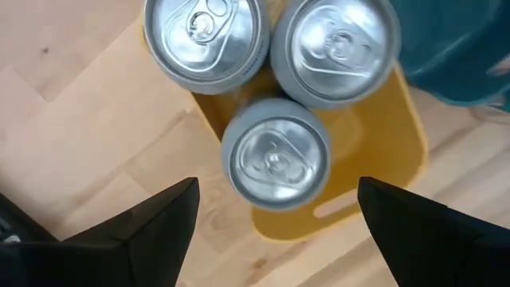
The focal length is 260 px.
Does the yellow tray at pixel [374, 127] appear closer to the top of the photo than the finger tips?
Yes.
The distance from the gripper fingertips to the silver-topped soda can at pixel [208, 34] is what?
I'd put it at 8 centimeters.
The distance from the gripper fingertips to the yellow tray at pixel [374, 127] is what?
I'd put it at 16 centimeters.
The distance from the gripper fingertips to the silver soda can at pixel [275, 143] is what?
I'd put it at 3 centimeters.
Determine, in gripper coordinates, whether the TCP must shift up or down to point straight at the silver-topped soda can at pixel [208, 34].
You'd move up.
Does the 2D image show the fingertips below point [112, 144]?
Yes.
